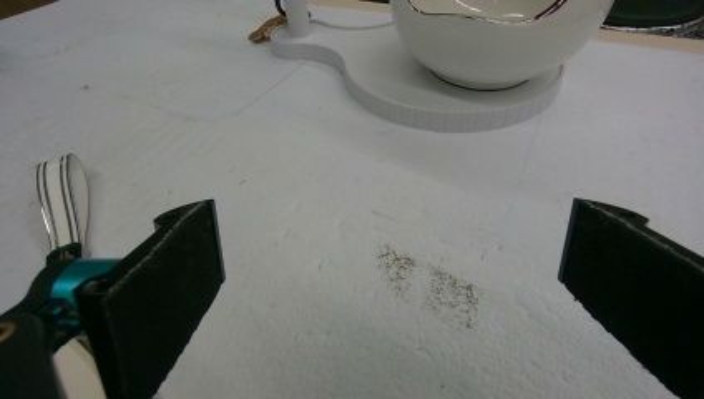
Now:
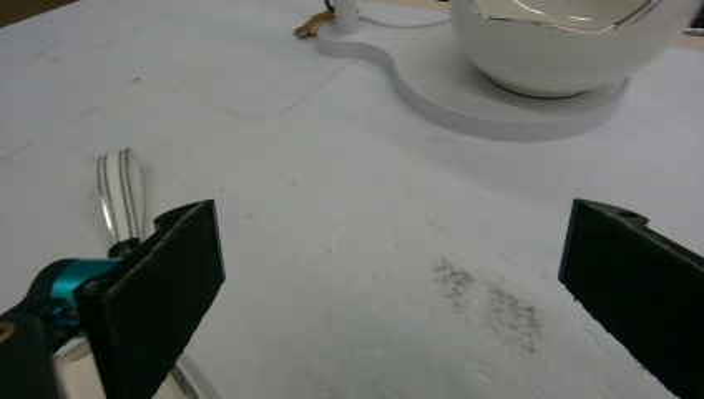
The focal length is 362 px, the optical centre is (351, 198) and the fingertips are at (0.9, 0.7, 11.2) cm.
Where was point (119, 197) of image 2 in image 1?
[60, 204]
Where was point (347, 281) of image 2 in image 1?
[293, 272]
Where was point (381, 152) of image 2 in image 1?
[330, 147]
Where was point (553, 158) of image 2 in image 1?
[495, 146]
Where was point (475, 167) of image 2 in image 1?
[421, 157]
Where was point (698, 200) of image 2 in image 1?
[625, 180]
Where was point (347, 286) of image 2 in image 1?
[293, 277]
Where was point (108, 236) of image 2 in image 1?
[47, 243]
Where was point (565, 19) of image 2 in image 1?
[500, 15]
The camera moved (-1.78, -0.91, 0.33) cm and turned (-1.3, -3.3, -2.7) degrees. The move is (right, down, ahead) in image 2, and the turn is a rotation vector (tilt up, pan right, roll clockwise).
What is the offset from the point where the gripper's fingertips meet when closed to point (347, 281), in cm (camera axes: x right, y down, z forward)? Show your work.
Match in image 1: (293, 272)
Lens distortion: small
Without the rotation = (293, 272) rotated by (1.3, 3.3, 2.7) degrees = (311, 261)
Disparity in x = 311 - 347 = -36 px
Pixels from centre = 311 - 351 = -40 px
Depth = (focal length × move right - pixels from centre × move ahead) / disparity = (362 × (-1.78) - (-40) × 0.33) / (-36) = (-644.36 - (-13.2)) / (-36) = -631.16 / (-36) = 17.5 cm
Right of the camera = (x - centre x) × depth / focal length = (347 - 351) × 17.5 / 362 = -0.2 cm
Down from the camera = (y - centre y) × depth / focal length = (281 - 198) × 17.5 / 362 = 4.0 cm
Offset = (right, down, depth) - fingertips = (-0.2, 4.0, 17.5) - (0.9, 0.7, 11.2) = (-1.1, 3.3, 6.3) cm
Between the fingers? no
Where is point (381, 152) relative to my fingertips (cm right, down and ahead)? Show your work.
Match in image 1: (330, 147)
Lens distortion: small
Without the rotation = (330, 147) rotated by (1.3, 3.3, 2.7) degrees = (353, 138)
Disparity in x = 353 - 381 = -28 px
Pixels from centre = 353 - 351 = 2 px
Depth = (focal length × move right - pixels from centre × move ahead) / disparity = (362 × (-1.78) - 2 × 0.33) / (-28) = (-644.36 - 0.66) / (-28) = -645.02 / (-28) = 23.0 cm
Right of the camera = (x - centre x) × depth / focal length = (381 - 351) × 23.0 / 362 = 1.9 cm
Down from the camera = (y - centre y) × depth / focal length = (152 - 198) × 23.0 / 362 = -2.9 cm
Offset = (right, down, depth) - fingertips = (1.9, -2.9, 23.0) - (0.9, 0.7, 11.2) = (1.0, -3.6, 11.8) cm
Between the fingers? no
